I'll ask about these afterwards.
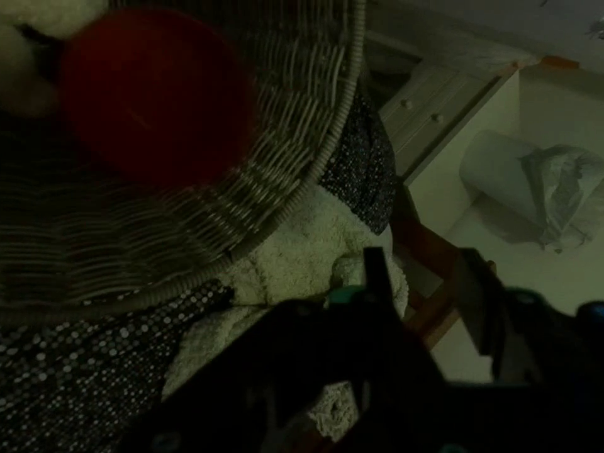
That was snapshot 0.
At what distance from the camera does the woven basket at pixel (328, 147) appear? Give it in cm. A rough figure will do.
30cm
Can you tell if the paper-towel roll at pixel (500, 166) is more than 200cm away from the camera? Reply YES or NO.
NO
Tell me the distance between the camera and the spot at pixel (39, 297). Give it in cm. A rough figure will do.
25cm
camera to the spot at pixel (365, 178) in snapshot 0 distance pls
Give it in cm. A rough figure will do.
80cm
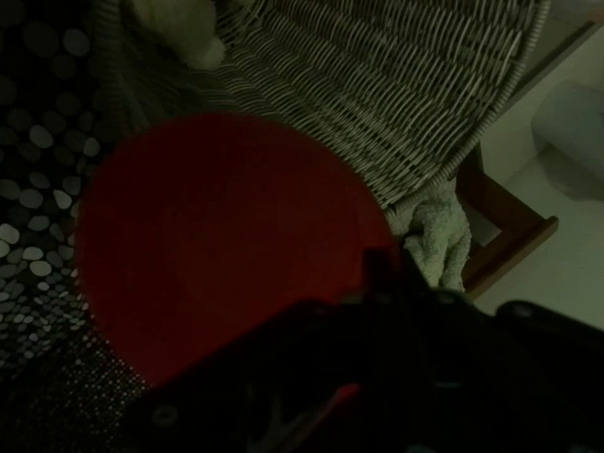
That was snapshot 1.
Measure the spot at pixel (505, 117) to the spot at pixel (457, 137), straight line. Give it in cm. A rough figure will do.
79cm
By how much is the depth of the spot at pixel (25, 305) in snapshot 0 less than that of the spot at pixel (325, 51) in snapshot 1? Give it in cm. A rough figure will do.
18cm
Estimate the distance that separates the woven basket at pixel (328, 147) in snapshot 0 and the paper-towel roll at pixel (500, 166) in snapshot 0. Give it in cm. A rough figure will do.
86cm
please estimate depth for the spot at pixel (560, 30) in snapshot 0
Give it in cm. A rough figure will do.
98cm
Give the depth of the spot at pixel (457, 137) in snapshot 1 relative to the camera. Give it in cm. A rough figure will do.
35cm
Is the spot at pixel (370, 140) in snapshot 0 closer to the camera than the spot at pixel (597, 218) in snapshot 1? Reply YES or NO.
YES
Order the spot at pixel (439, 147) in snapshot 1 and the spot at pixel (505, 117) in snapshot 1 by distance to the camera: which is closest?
The spot at pixel (439, 147) in snapshot 1
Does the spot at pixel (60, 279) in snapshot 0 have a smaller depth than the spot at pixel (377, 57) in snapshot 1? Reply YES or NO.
YES
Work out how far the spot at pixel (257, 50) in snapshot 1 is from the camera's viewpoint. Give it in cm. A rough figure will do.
46cm
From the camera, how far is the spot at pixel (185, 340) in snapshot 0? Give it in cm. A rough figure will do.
63cm
